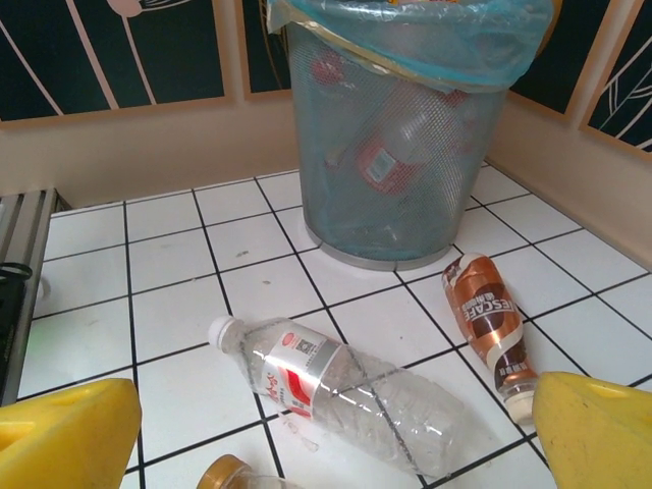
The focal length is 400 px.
Is a gripper opening of 0.12 m wide enough to fit around the label? True or false?
true
what move in the camera's directions, left/right, up/down and forward/back, gets the label located at (297,362) to where the bin located at (394,131) is? Measure in metres.
right by 0.083; up by 0.192; forward by 0.035
